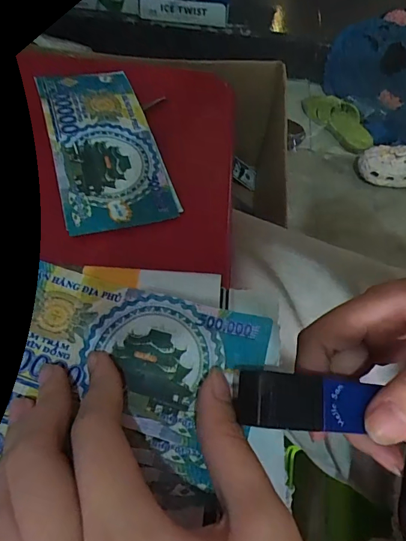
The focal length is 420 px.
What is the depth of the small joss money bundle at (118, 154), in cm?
26.3
